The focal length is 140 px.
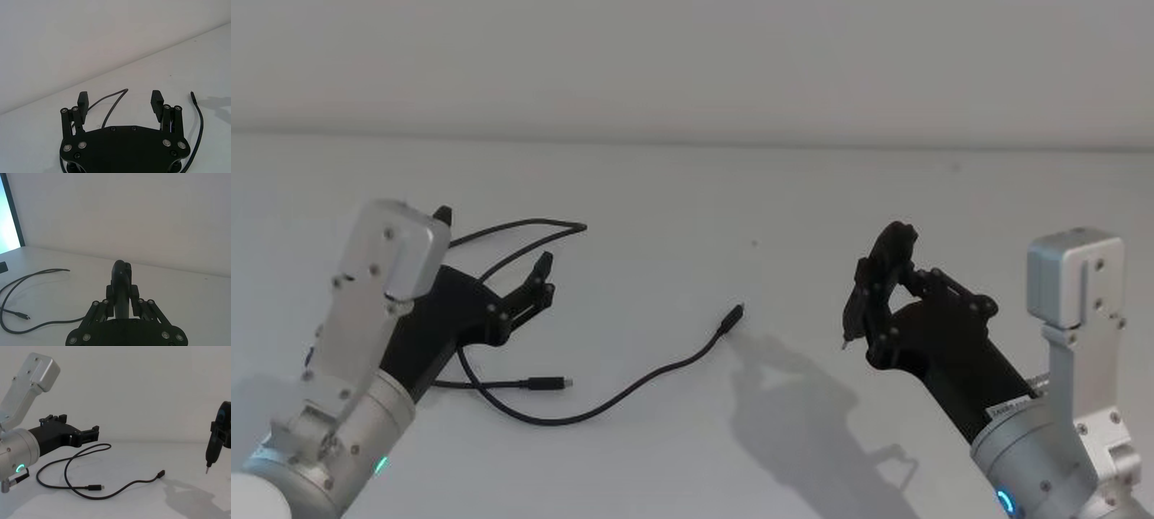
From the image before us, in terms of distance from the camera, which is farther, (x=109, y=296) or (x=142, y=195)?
(x=142, y=195)

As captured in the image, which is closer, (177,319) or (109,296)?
(109,296)

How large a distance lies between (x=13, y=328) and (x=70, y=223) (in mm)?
486

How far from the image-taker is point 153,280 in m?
0.50

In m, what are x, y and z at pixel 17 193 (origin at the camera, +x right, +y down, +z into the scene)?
(-0.480, -0.327, 0.697)

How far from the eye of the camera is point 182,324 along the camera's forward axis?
1.134 ft

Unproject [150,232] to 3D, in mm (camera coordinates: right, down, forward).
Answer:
(141, -108, 574)

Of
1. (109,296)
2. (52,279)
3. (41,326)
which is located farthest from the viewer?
(52,279)

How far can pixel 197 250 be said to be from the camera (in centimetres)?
54.4

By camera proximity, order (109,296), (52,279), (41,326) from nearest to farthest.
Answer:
(109,296)
(41,326)
(52,279)

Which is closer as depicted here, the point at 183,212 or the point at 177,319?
the point at 177,319

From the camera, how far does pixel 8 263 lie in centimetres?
59.3

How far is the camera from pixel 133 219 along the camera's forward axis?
0.57m

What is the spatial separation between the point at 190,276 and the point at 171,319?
0.24m

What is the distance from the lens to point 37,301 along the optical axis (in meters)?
0.40

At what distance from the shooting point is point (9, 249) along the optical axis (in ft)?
2.81

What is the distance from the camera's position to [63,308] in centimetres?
37.8

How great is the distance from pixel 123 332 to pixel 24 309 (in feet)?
1.21

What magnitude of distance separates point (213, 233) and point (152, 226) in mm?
211

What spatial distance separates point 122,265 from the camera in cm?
15.8

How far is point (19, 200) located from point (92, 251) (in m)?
0.46

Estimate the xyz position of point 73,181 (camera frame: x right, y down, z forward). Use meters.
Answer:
(-0.172, -0.321, 0.580)

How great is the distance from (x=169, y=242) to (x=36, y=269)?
535mm
